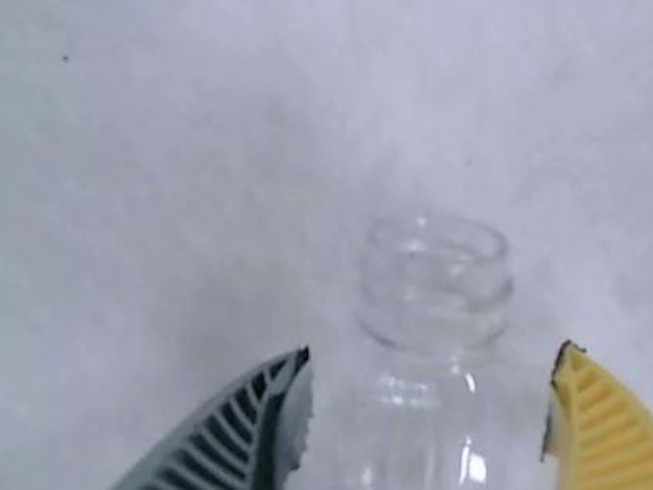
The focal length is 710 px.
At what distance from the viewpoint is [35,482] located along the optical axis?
0.18 metres

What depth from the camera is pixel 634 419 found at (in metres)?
0.11

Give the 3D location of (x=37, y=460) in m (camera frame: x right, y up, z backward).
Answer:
(-0.070, -0.052, -0.179)

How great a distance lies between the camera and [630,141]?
0.16 meters

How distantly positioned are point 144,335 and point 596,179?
11.3cm

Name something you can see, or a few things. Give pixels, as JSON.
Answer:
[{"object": "open bottle", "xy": [435, 277]}]

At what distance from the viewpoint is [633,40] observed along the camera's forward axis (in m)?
0.16

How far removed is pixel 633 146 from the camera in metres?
0.16

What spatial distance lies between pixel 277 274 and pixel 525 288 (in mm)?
59

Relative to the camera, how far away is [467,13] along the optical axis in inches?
6.48

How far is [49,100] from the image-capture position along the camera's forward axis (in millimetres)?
176

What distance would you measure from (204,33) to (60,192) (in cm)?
5.1

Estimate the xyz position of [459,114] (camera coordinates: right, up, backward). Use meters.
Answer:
(0.031, 0.031, -0.166)

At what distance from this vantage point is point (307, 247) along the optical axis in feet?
0.56

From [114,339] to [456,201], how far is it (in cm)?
8.8
